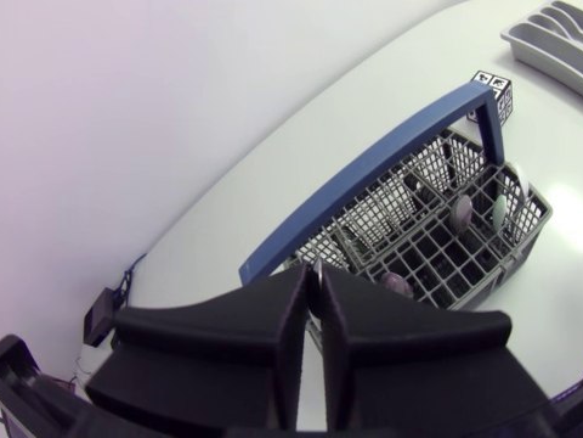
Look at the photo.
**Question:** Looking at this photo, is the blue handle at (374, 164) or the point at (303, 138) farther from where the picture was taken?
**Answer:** point at (303, 138)

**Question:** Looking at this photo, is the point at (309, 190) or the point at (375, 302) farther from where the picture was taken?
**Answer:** point at (309, 190)

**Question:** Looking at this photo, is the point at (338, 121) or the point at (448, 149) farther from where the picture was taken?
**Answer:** point at (338, 121)

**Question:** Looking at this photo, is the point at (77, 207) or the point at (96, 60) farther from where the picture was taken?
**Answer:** point at (77, 207)

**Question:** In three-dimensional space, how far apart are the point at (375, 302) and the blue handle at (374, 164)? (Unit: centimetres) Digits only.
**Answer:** 9.7

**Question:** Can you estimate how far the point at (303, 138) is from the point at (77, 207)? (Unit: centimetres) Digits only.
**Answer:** 61.8

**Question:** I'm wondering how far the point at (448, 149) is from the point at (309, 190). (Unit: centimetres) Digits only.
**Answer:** 27.5

